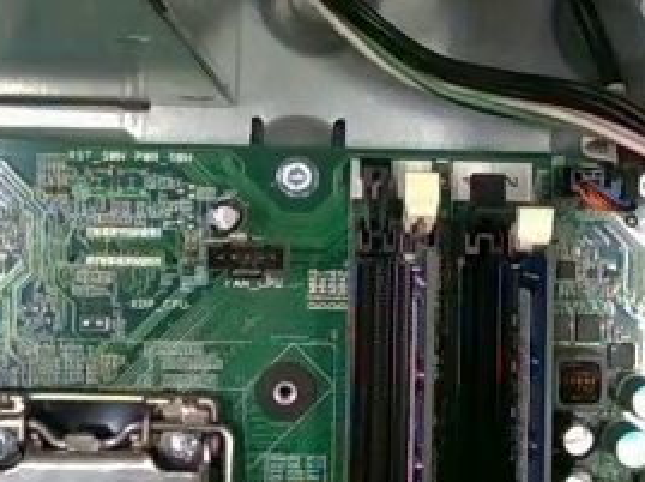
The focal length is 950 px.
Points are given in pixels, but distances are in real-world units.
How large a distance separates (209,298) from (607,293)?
0.081m

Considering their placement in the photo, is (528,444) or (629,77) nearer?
(528,444)

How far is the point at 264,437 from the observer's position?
194 mm

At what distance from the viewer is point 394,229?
0.188 meters

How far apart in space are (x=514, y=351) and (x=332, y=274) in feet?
0.130

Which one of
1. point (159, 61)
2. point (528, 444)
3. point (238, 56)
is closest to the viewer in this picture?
point (159, 61)

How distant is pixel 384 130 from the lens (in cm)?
20.2

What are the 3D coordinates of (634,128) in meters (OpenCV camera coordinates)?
(0.062, -0.022, 0.185)

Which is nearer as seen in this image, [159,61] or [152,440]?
[159,61]

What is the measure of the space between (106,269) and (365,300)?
5.2cm

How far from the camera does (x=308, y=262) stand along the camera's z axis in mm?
193

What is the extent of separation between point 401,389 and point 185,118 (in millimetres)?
71

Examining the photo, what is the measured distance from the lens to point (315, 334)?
193mm

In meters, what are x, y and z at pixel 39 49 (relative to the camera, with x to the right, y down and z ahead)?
(-0.040, -0.028, 0.137)

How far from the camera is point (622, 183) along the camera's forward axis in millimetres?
189

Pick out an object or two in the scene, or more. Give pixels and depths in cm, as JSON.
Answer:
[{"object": "motherboard", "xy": [130, 241], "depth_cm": 19.3}]

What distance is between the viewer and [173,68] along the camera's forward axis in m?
0.149

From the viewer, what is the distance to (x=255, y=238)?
19.3 cm
